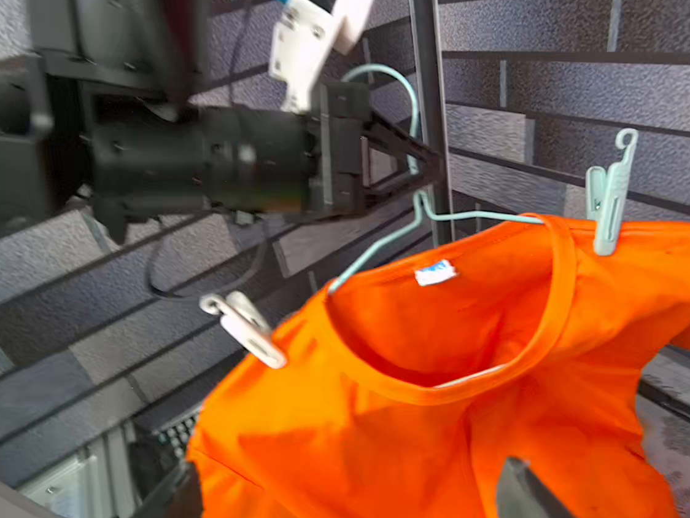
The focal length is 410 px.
Q1. Is the white pin seen at <244, 330>'s pixel column index in the image lower than the mint pin seen at <606, 200>'s?
A1. Yes.

Q2. If the mint pin seen at <606, 200> is struck on the side facing toward the white pin seen at <244, 330>, which way does it get knocked from the camera's view, right or left?
A2. Right.

